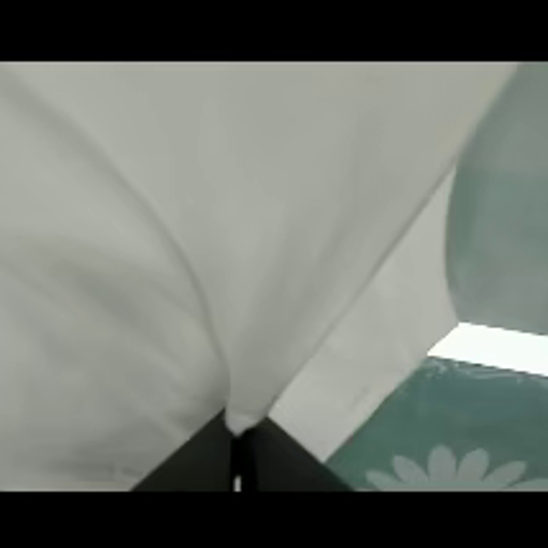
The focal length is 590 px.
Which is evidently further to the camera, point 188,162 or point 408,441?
point 408,441

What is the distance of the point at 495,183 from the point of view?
0.24 m

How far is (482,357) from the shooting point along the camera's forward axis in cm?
28.2

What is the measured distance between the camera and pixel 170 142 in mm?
236

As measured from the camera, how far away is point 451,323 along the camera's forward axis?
0.895 feet

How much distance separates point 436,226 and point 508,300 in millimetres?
50

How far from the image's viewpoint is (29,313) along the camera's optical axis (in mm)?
290

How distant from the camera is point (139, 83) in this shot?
22.4cm

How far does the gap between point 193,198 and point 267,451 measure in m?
0.13

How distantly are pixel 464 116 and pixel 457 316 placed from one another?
0.09 m

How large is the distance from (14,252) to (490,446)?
10.22 inches

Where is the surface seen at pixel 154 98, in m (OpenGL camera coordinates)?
(-0.046, 0.067, -0.227)

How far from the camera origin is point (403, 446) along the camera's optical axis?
317 mm

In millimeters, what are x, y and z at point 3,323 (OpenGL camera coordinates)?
(-139, -26, -294)

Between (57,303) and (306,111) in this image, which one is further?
(57,303)

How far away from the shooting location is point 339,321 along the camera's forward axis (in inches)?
10.87

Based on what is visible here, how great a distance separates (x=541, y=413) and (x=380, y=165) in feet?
0.51

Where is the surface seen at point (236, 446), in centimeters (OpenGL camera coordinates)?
(-1.1, -5.2, -17.4)

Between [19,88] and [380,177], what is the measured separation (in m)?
0.15

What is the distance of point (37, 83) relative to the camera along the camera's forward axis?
227mm
